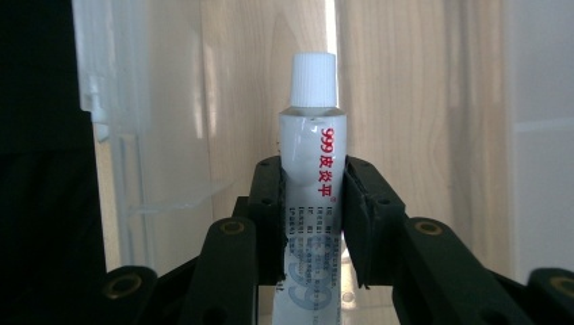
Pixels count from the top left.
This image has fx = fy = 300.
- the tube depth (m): 0.092
